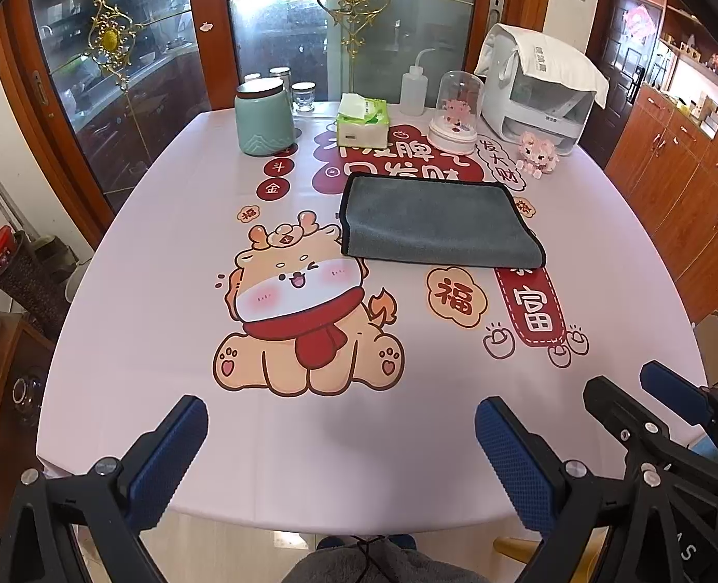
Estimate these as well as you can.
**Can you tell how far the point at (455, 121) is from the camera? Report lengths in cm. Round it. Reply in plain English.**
The camera's distance to the point at (455, 121) comes out to 57 cm.

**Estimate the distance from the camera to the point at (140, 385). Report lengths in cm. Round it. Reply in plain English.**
Along the camera's viewing axis, the point at (140, 385) is 30 cm out.

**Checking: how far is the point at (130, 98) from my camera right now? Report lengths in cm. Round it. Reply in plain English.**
The point at (130, 98) appears at a camera distance of 112 cm.

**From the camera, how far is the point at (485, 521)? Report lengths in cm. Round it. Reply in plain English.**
The distance between the lens and the point at (485, 521) is 24 cm.

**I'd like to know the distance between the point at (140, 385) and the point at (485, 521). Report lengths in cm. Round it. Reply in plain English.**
The distance separating the point at (140, 385) and the point at (485, 521) is roughly 41 cm.

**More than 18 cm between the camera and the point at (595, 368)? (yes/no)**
Yes

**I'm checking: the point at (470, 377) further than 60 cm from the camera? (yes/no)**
No

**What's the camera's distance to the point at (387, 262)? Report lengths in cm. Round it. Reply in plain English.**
The camera is separated from the point at (387, 262) by 41 cm.

